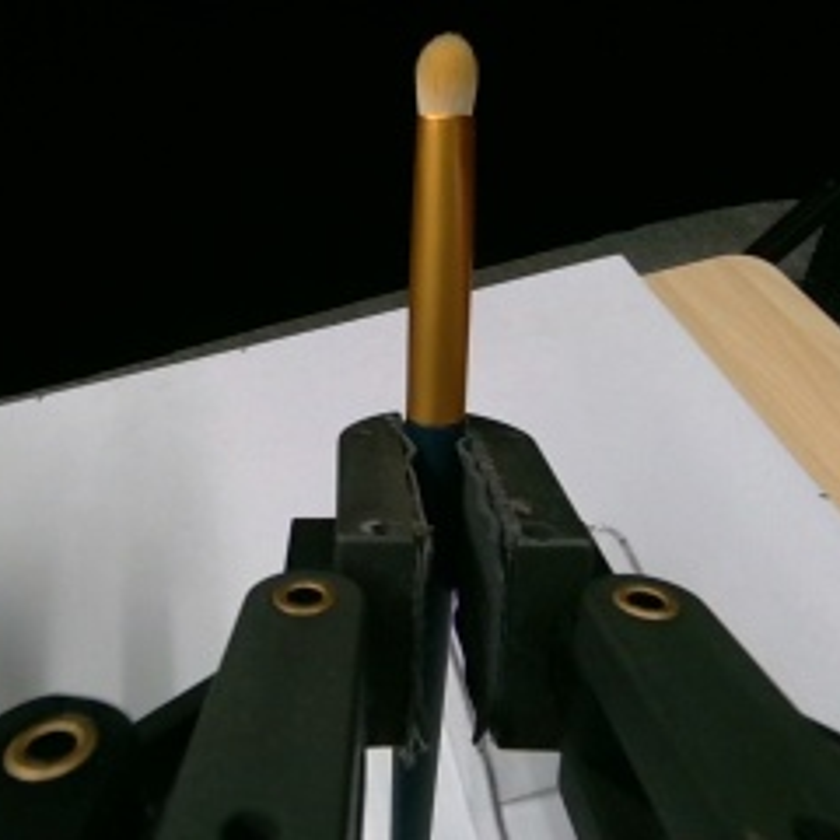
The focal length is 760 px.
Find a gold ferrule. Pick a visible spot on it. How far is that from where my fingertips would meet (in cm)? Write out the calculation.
Where the fingertips would meet: pixel (412, 465), depth ~ 11.2 cm
Gold ferrule: pixel (442, 131), depth ~ 8.6 cm
Forward = object depth - fingertip depth = 8.6 - 11.2 = -2.6 cm
Right of the fingertips ~ 0.1 cm
Down from the fingertips ~ -3.9 cm
Distance = sqrt(forward**2 + right**2 + down**2) = sqrt((-2.6)**2 + 0.1**2 + (-3.9)**2) = 4.7 cm
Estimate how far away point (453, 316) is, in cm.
9.1
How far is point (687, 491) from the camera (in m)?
0.36
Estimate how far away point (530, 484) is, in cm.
8.3
